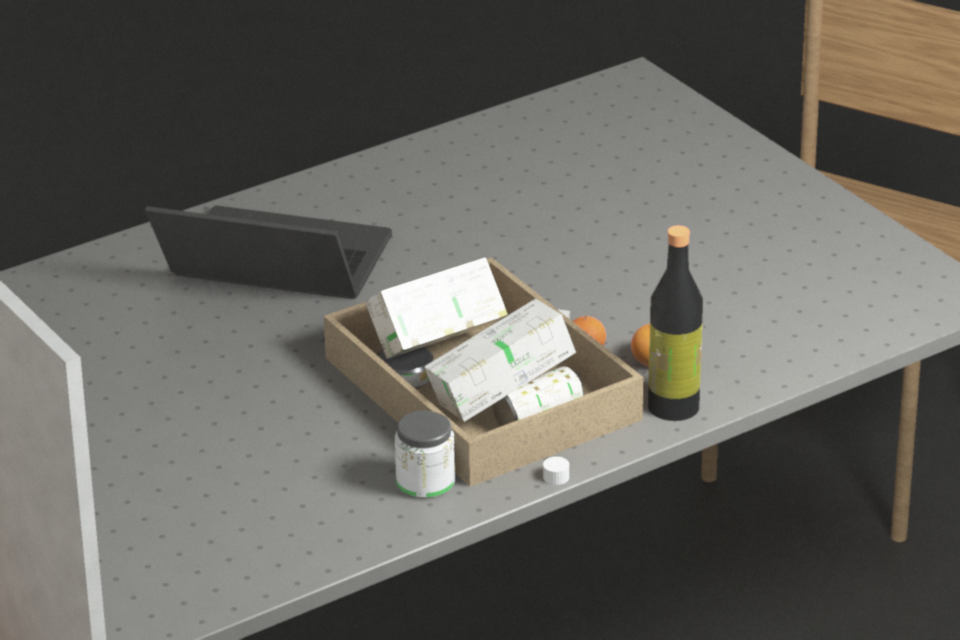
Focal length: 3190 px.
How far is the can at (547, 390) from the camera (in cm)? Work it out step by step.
Physical span ≈ 13.3 cm
Edge pixels: (493, 411), (578, 379)
Span in the image = √((578 - 493)² + (411 - 379)²) = 91 px
Depth = focal length · physical span / span in the image = 3190 · 13.3 / 91 = 466.2 cm
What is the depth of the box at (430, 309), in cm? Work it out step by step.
Physical span ≈ 19.4 cm
Edge pixels: (375, 328), (496, 287)
Span in the image = √((496 - 375)² + (328 - 287)²) = 128 px
Depth = focal length · physical span / span in the image = 3190 · 19.4 / 128 = 483.5 cm
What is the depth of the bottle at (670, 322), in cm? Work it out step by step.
Physical span ≈ 7.3 cm
Edge pixels: (650, 322), (701, 324)
Span in the image = √((701 - 650)² + (324 - 322)²) = 51 px
Depth = focal length · physical span / span in the image = 3190 · 7.3 / 51 = 456.6 cm
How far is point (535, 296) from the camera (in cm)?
480.2
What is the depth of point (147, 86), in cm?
718.2
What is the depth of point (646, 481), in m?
5.879
